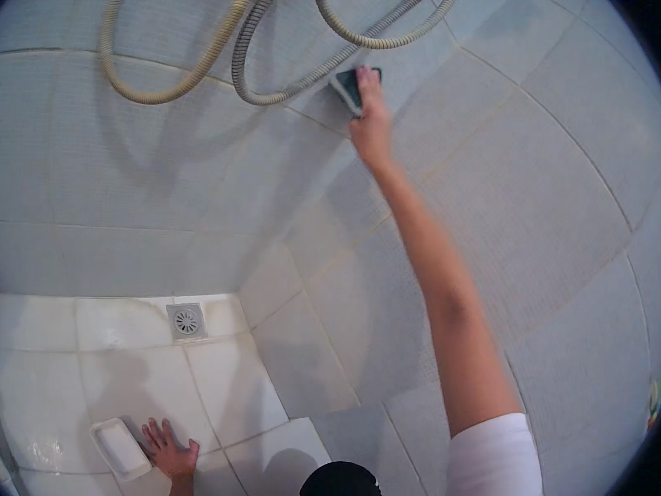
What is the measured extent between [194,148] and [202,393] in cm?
56.9

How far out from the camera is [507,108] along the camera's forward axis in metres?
0.29

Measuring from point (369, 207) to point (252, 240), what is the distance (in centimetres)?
29.7

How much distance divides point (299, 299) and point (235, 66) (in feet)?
1.66

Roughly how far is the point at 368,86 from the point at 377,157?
11.3cm

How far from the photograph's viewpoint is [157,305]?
1.876ft

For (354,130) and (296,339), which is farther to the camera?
(296,339)

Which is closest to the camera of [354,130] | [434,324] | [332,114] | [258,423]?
[434,324]

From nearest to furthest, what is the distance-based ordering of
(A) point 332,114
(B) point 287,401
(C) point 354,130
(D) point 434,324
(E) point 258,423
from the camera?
(D) point 434,324, (C) point 354,130, (A) point 332,114, (E) point 258,423, (B) point 287,401

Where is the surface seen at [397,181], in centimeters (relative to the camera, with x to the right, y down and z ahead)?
(8.6, -8.3, 30.7)

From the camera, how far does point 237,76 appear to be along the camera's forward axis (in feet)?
0.69

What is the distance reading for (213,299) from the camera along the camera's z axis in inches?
28.21

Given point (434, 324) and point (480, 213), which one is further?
point (480, 213)

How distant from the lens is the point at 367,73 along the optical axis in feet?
1.02

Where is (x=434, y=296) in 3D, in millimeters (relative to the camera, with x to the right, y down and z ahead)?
(115, 52, 257)

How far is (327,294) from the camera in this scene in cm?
54.5

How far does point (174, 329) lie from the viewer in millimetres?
572

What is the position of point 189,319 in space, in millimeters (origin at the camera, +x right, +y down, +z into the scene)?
(-398, 207, 624)

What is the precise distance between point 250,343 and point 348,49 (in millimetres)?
767

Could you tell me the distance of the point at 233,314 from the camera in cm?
72.8

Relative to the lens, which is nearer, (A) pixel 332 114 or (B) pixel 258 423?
(A) pixel 332 114

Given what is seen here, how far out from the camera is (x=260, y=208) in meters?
0.51

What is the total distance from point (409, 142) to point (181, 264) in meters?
0.56
